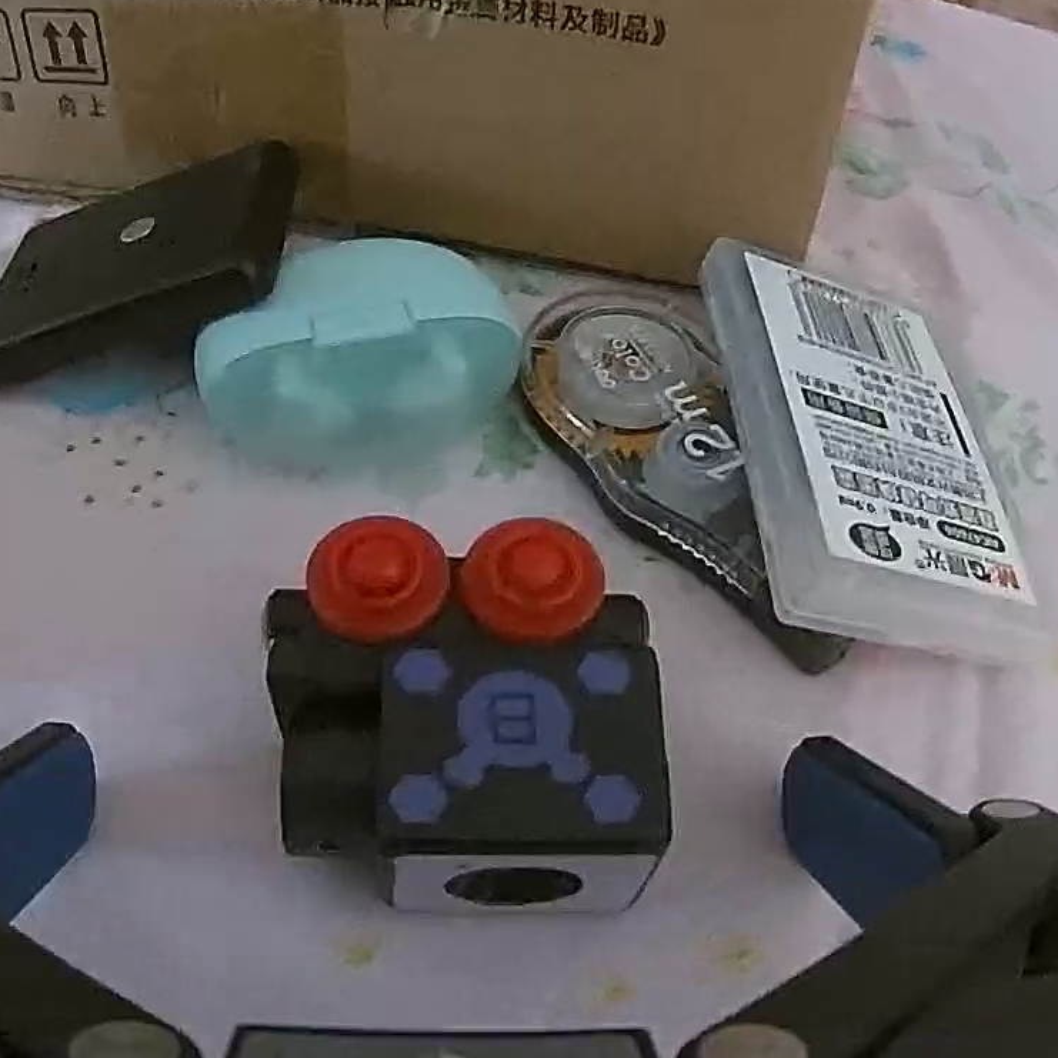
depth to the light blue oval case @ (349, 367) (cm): 17.9
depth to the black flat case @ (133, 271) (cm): 19.0
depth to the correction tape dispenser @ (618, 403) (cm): 18.7
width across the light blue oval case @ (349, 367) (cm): 5.8
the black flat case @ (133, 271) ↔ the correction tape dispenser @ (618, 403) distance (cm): 9.3
